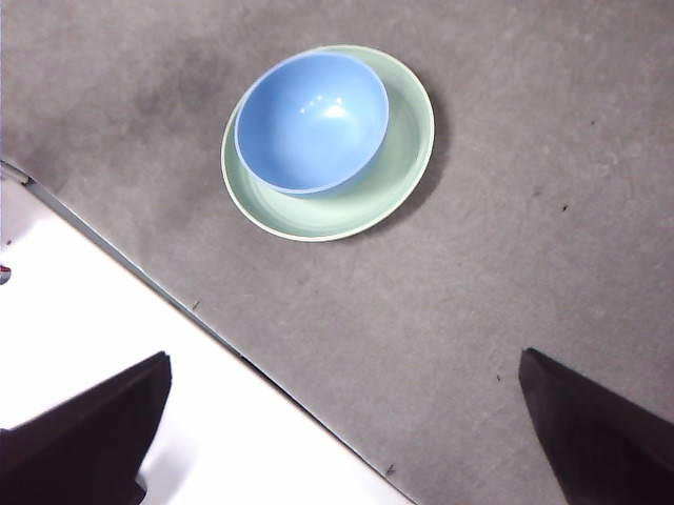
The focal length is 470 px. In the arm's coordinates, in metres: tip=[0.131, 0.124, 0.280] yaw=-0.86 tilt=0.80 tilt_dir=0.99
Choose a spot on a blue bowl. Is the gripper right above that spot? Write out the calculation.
Blue bowl: at (312, 122)
Where the gripper would land: (436, 418)
Error right in the picture ≈ -0.096 m
Error up in the picture ≈ 0.264 m
Picture right, in the arm's axes = (cos(yaw), sin(yaw)) = (cos(-0.86), sin(-0.86)) = (0.652, -0.758)
Picture up, in the arm's axes = (-sin(yaw), cos(yaw)) = (0.758, 0.652)
Move = error right × picture right + error up × picture up = -0.096 × (0.652, -0.758) + 0.264 × (0.758, 0.652) = (0.138, 0.245) m
Goal = tip + move = (0.131, 0.124) + (0.138, 0.245) = (0.269, 0.369) m
Distance to move = √(0.138² + 0.245²) = 0.281 m
Lined up (within 0.02 m)? 0.281 ≥ 0.02, so no
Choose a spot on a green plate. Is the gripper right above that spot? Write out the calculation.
Green plate: at (407, 136)
Where the gripper would land: (436, 418)
Error right in the picture ≈ -0.010 m
Error up in the picture ≈ 0.242 m
Picture right, in the arm's axes = (cos(yaw), sin(yaw)) = (cos(-0.86), sin(-0.86)) = (0.652, -0.758)
Picture up, in the arm's axes = (-sin(yaw), cos(yaw)) = (0.758, 0.652)
Move = error right × picture right + error up × picture up = -0.010 × (0.652, -0.758) + 0.242 × (0.758, 0.652) = (0.177, 0.165) m
Goal = tip + move = (0.131, 0.124) + (0.177, 0.165) = (0.308, 0.289) m
Distance to move = √(0.177² + 0.165²) = 0.242 m
Lined up (within 0.02 m)? 0.242 ≥ 0.02, so no
